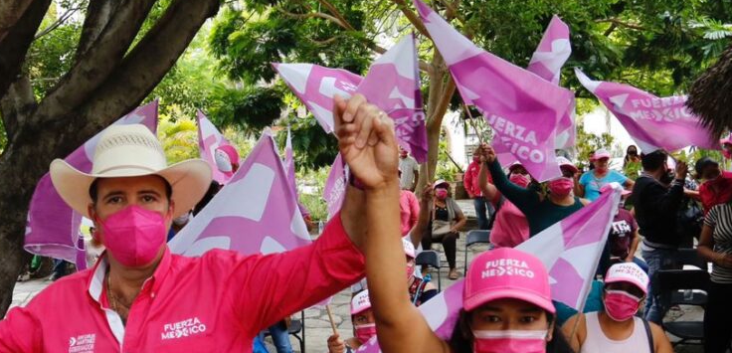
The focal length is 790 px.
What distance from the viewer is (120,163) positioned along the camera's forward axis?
2258 millimetres

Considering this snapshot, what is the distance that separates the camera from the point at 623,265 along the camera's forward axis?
4.05m

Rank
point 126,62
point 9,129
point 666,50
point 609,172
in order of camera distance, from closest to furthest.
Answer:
point 126,62, point 9,129, point 609,172, point 666,50

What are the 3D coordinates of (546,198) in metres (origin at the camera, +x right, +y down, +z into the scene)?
(1.36, 0.17, 5.97)

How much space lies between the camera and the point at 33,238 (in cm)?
473

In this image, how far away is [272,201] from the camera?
4.33 meters

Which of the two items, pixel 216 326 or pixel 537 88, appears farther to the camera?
pixel 537 88

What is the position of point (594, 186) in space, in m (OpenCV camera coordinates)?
(2.49, 0.11, 8.61)

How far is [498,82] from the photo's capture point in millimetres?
5517

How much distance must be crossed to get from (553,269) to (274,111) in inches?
371

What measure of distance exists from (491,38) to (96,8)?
19.1 ft

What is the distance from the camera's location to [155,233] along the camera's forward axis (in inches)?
87.1

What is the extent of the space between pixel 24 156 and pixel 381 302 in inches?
141

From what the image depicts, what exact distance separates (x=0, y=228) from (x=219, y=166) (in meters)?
2.94

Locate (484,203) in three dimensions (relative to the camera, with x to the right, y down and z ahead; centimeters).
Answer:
(193, 44, 1284)

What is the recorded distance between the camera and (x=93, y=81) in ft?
15.2

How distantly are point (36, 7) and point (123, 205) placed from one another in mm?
2409

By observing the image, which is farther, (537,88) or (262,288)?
(537,88)

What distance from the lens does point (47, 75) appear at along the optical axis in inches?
353

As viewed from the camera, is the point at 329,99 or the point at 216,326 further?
the point at 329,99

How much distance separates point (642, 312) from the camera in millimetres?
7311

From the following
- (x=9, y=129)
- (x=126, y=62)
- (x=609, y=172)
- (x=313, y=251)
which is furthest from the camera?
(x=609, y=172)

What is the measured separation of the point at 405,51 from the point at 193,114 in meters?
10.1
